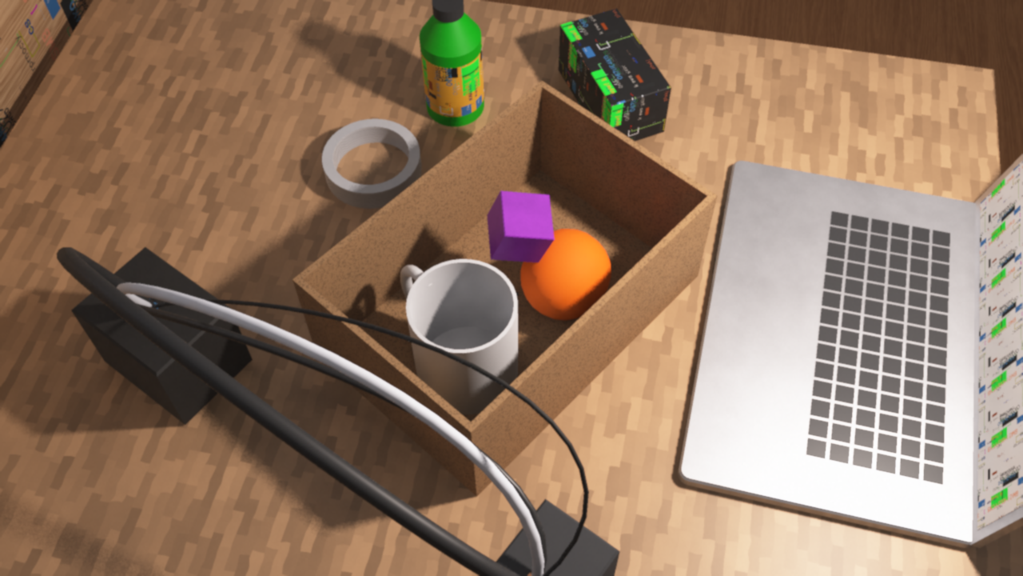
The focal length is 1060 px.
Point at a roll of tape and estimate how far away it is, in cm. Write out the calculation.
Pixel: (365, 136)
Opposite edges: (331, 192), (408, 130)
Size in the image = √((408 - 331)² + (192 - 130)²) = 99 px
Physical size ≈ 10.1 cm
Depth = focal length × physical size / size in the image = 1060 × 10.1 / 99 = 108.1 cm
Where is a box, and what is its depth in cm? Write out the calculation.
Pixel: (614, 74)
Opposite edges: (573, 21), (652, 135)
Size in the image = √((652 - 573)² + (135 - 21)²) = 139 px
Physical size ≈ 14.4 cm
Depth = focal length × physical size / size in the image = 1060 × 14.4 / 139 = 109.8 cm
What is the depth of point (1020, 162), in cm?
96.2
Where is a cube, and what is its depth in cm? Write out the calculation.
Pixel: (519, 226)
Opposite edges: (520, 193), (520, 261)
Size in the image = 261 - 193 = 68 px
Physical size ≈ 5.8 cm
Depth = focal length × physical size / size in the image = 1060 × 5.8 / 68 = 90.4 cm
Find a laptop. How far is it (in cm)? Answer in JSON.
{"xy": [865, 355], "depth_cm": 93.1}
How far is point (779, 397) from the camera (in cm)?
91.0
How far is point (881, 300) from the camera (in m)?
0.964
